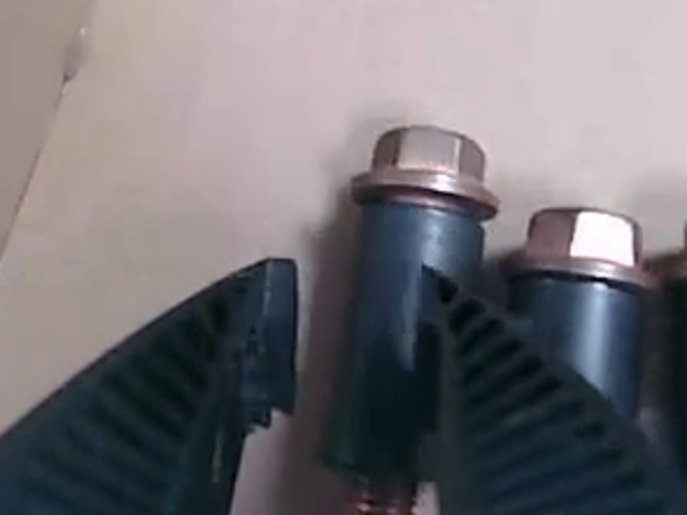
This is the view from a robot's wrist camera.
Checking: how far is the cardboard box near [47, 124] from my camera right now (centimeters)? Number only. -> 17.1
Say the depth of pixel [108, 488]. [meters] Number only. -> 0.095
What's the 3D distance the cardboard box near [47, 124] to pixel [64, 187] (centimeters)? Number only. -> 1.2
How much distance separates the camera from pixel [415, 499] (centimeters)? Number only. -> 13.8
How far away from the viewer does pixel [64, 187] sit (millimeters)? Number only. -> 168
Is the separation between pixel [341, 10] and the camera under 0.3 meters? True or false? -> True.
